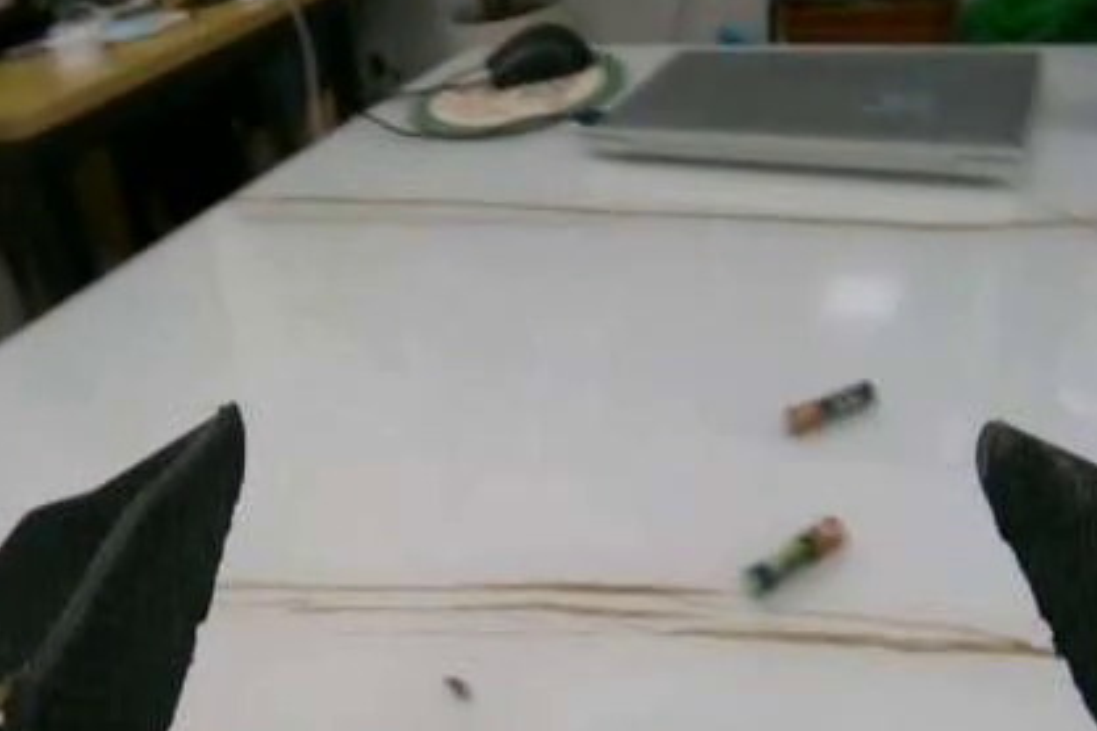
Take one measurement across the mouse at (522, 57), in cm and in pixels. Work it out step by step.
Real span ≈ 10.1 cm
Endpoints: (486, 65), (587, 43)
Apparent span = √((587 - 486)² + (65 - 43)²) = 103 px
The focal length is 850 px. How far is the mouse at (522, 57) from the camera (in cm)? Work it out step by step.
Distance = focal length · real span / apparent span = 850 · 10.1 / 103 = 83.3 cm
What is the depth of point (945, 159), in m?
0.536
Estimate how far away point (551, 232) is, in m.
0.592
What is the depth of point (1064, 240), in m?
0.468
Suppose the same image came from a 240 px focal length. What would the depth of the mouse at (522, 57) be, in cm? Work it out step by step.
Distance = focal length · real span / apparent span = 240 · 10.1 / 103 = 23.5 cm
